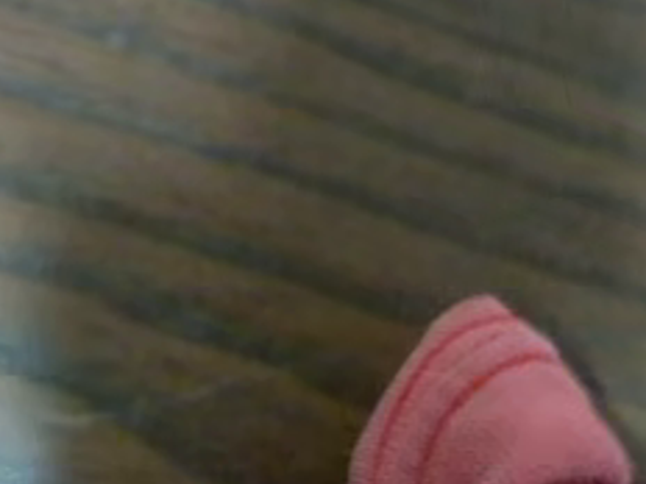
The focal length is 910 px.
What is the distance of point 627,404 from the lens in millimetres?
129

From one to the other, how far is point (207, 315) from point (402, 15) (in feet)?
0.16

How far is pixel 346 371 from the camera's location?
12.7 centimetres

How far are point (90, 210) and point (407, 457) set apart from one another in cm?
5.3

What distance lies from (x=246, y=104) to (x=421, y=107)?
2.4 centimetres

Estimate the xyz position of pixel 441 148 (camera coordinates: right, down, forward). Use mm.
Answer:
(17, -13, 129)

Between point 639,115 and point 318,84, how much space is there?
4.8cm

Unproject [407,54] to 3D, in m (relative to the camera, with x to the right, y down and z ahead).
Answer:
(0.012, -0.027, 0.129)

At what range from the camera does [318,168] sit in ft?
0.42

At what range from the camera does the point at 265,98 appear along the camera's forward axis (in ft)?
0.42

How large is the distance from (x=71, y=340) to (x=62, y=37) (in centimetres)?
4.0

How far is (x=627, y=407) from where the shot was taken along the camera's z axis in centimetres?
12.9

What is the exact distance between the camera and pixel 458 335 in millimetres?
127

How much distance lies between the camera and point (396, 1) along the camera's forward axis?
5.10 inches

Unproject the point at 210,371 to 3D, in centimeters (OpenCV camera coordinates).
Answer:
(-1.5, 1.7, 12.6)

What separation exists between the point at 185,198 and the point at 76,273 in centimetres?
1.7

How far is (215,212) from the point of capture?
12.7 cm

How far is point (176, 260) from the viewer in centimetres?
12.6
